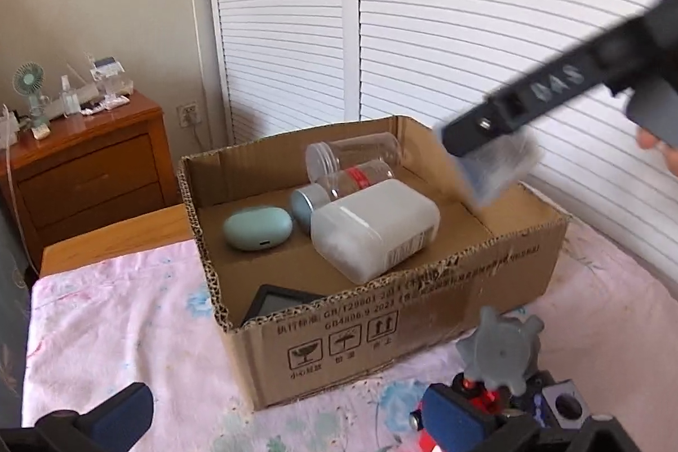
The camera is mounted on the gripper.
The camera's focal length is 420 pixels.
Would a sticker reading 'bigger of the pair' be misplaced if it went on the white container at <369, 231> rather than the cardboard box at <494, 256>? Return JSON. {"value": "yes"}
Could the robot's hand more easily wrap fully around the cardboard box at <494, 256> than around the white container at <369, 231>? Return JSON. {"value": "no"}
